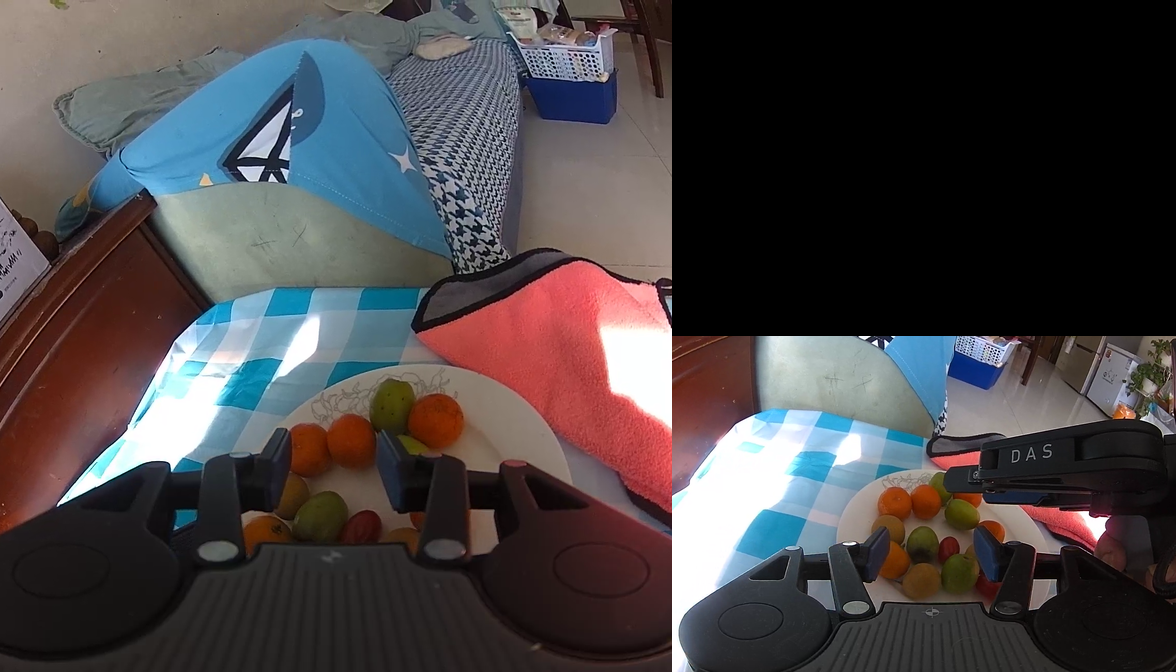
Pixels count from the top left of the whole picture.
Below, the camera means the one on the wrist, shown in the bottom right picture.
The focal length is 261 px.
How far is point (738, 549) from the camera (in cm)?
17.6
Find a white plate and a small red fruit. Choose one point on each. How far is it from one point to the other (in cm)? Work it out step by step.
White plate: pixel (856, 507), depth ~ 23.7 cm
Small red fruit: pixel (948, 548), depth ~ 21.4 cm
Gap across the image ~ 9.1 cm
Depth gap = 23.7 - 21.4 = 2.3 cm
Distance = sqrt(gap across the image**2 + depth gap**2) = sqrt(9.1**2 + 2.3**2) = 9.4 cm
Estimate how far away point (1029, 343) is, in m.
1.945
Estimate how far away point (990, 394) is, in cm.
165.5
